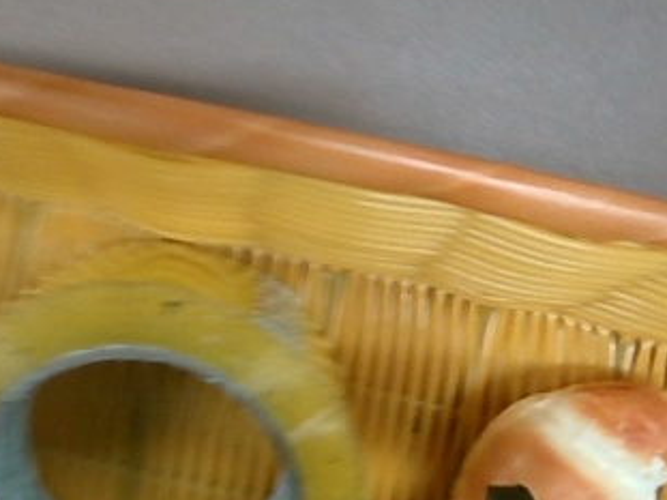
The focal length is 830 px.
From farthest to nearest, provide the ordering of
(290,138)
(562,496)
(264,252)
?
(264,252)
(562,496)
(290,138)

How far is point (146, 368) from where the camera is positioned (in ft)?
0.79

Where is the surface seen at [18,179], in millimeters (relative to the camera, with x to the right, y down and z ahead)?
(-79, -18, 204)

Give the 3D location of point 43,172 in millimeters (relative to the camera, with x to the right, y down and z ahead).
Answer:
(-69, -18, 195)

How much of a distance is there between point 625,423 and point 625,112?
8.7 cm

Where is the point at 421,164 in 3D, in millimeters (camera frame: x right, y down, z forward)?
(17, -17, 167)

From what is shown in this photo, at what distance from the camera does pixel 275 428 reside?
19.6 cm

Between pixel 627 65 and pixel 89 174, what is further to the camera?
pixel 627 65

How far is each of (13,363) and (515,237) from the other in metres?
0.12

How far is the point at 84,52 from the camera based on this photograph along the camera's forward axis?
22.6cm

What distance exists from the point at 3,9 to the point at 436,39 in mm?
121

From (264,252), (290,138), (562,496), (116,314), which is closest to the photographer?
(290,138)

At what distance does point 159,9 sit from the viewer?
226mm

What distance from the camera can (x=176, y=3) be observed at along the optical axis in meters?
0.23

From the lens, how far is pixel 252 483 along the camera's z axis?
24.6 cm

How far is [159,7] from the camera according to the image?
0.23 metres

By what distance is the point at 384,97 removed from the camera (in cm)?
23.4

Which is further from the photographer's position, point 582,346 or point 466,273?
point 582,346

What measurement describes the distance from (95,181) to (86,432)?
0.09 m

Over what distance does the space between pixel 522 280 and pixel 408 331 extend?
43mm

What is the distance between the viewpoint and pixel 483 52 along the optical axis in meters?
0.23

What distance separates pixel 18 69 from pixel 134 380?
0.11 meters
